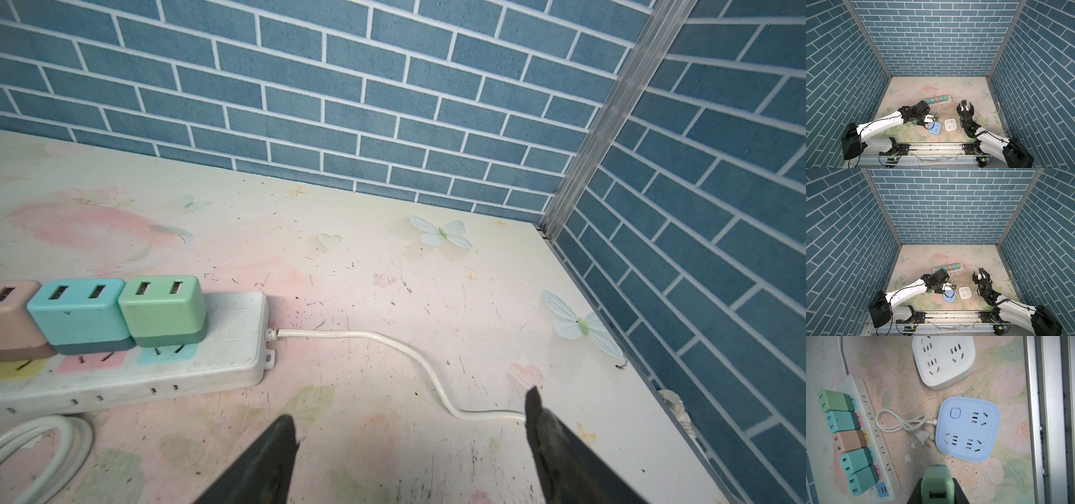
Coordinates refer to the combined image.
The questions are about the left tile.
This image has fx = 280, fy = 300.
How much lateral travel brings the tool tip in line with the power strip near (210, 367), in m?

0.146 meters left

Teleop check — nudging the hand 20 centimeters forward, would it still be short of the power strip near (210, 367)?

no

